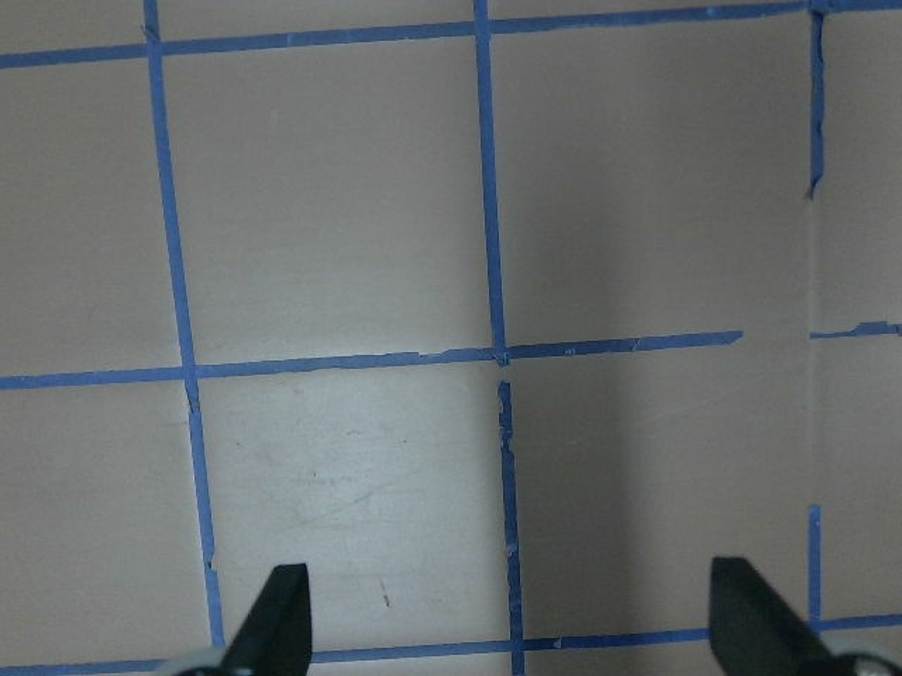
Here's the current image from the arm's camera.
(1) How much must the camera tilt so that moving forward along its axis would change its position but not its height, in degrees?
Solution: 84
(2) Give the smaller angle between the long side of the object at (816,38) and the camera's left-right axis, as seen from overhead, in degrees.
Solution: 87
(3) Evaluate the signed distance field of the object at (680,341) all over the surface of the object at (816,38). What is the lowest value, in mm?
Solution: 112
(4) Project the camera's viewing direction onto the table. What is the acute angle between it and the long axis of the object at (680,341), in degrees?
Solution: 83
